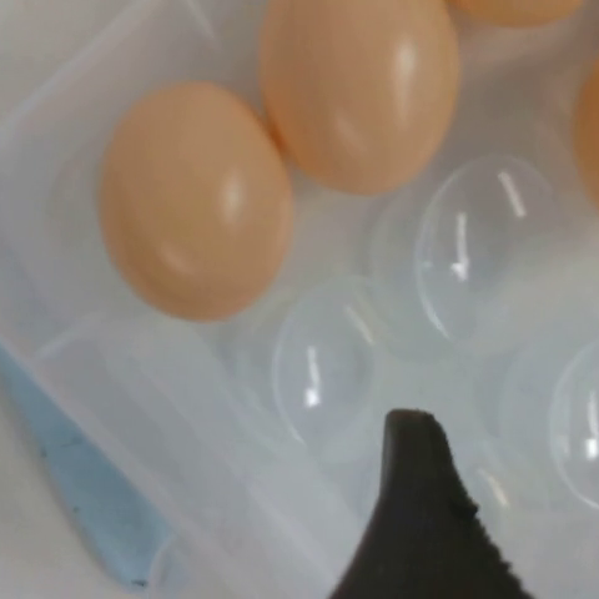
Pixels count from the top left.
When you look at this picture and think about how far things are from the camera, which would you say is nearer, the pale blue clip or the corner egg? Return JSON. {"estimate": "corner egg"}
Let me know whether the corner egg exceeds 2.4 centimeters in width. Return JSON. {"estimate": true}
